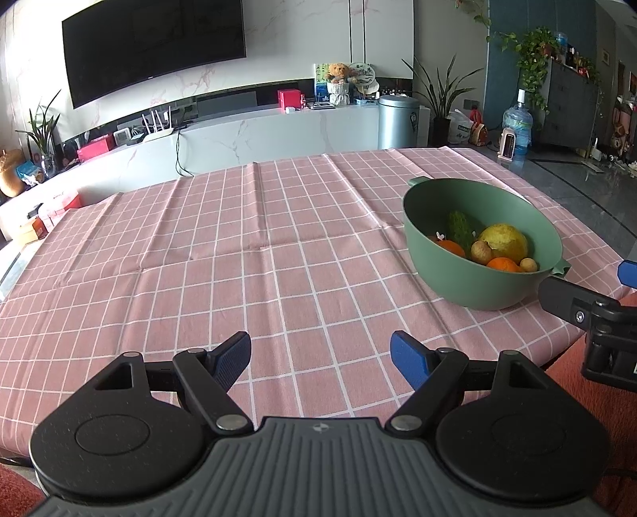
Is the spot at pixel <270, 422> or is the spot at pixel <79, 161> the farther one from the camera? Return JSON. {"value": "spot at pixel <79, 161>"}
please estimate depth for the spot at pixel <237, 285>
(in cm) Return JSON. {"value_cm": 34.1}
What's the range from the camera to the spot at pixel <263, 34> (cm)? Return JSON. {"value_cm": 142.8}
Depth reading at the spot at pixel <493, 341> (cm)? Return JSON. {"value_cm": 26.0}
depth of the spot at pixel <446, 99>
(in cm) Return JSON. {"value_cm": 178.3}
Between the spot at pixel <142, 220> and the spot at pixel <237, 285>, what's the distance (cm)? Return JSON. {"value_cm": 29.5}
